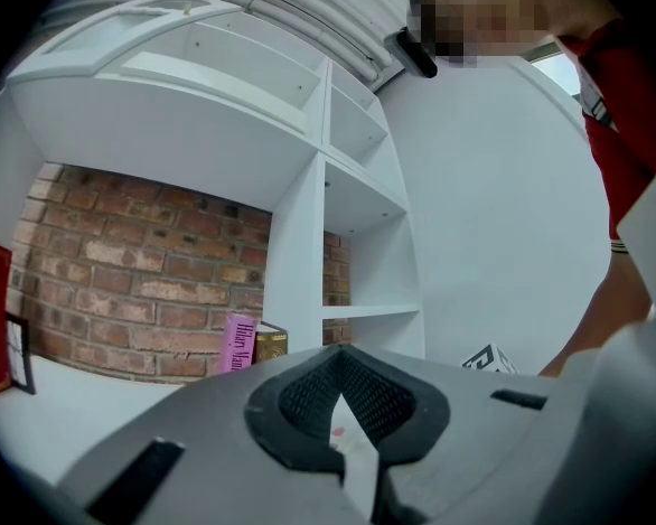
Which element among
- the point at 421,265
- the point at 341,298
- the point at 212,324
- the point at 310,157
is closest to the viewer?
the point at 310,157

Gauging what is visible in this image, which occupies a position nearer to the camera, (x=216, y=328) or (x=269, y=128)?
(x=269, y=128)

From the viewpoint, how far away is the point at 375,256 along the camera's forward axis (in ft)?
1.548

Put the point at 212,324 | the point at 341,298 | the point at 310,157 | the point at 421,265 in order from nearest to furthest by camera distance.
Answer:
the point at 310,157 < the point at 212,324 < the point at 341,298 < the point at 421,265

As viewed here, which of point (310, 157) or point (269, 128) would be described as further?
point (310, 157)

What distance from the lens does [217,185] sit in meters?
0.326

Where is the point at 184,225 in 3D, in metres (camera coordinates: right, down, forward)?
(-0.368, -0.094, 0.357)

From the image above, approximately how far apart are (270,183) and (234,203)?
18.9 centimetres

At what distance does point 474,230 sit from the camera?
0.522m

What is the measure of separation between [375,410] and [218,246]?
0.474 metres

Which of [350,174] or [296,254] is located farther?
[350,174]

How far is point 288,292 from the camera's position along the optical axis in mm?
254

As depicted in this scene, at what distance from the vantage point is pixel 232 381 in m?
0.058

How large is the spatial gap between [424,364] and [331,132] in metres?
0.671

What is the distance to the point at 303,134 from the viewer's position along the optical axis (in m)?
0.239

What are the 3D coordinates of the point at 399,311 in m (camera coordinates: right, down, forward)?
(0.131, 0.091, 0.290)

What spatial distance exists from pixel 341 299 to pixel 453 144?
89.5 cm

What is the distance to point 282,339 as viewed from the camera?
0.727ft

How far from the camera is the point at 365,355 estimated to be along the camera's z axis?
94 mm

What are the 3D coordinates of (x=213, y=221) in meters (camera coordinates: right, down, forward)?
(-0.311, -0.112, 0.405)

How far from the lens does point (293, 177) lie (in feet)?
1.043

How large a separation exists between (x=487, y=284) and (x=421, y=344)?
400 millimetres

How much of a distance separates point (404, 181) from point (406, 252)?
628 mm
